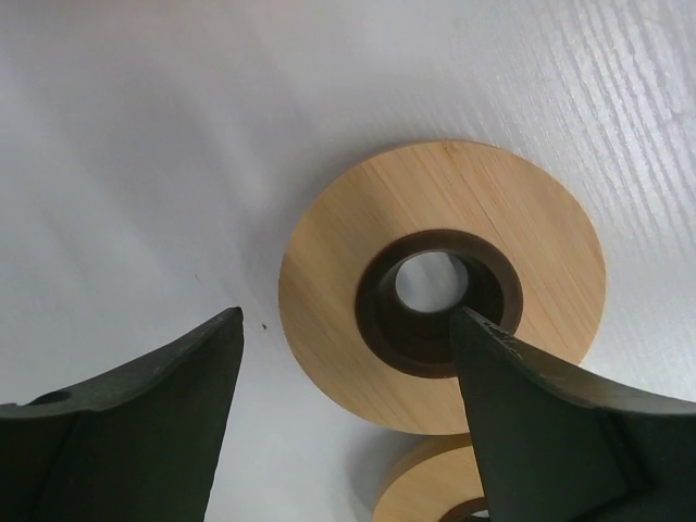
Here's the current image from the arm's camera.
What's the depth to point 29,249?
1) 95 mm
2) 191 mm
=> 2)
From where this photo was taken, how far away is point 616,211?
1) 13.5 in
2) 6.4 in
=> 2)
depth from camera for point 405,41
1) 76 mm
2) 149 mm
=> 2)
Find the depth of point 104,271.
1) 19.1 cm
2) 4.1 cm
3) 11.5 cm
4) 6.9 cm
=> 1)
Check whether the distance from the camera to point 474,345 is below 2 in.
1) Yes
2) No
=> 2)
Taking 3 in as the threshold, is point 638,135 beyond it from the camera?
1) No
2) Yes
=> 2)
